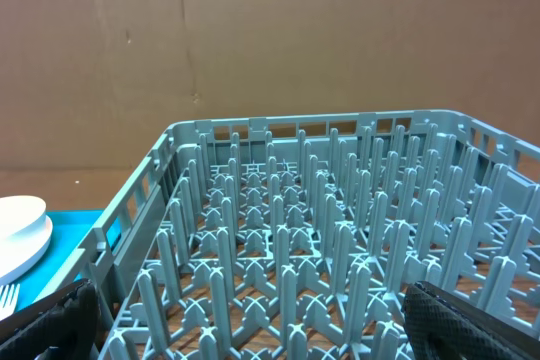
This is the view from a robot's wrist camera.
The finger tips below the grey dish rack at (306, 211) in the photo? yes
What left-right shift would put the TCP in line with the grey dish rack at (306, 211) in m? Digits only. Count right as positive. +0.073
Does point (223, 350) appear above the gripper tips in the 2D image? no
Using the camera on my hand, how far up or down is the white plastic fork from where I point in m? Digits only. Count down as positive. +0.180
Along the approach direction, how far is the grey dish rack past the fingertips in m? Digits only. 0.311
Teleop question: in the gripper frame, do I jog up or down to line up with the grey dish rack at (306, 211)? down
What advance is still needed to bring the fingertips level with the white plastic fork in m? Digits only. 0.162
